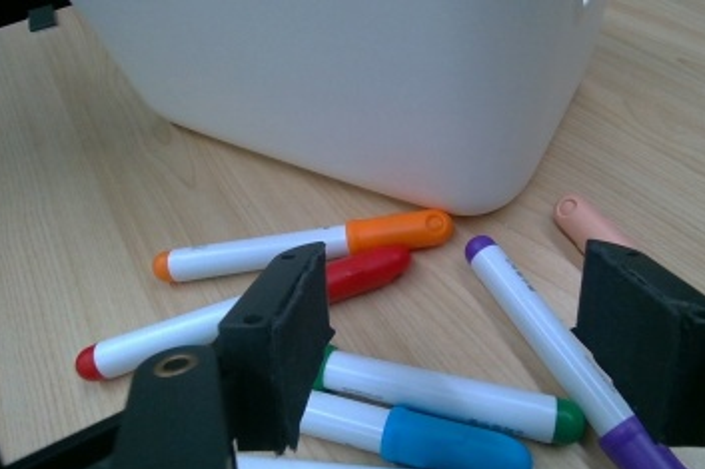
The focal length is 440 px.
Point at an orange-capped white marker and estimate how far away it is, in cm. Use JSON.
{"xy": [584, 224], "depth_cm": 18.9}
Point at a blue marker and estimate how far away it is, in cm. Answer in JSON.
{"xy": [422, 442], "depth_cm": 13.8}
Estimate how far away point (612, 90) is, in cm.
26.3
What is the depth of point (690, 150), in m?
0.227
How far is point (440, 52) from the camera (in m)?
0.131
